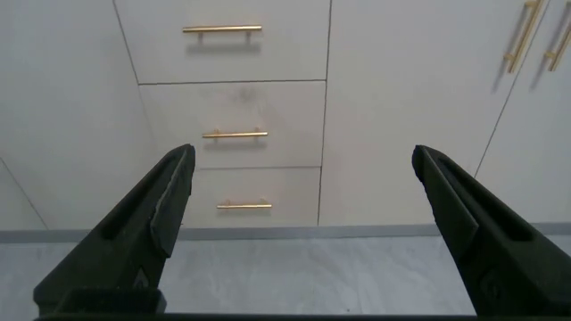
more distant of pixel (222, 112) / pixel (397, 25)	pixel (222, 112)
pixel (242, 125) z distance from camera	28 inches
camera depth of pixel (378, 307)	32 inches
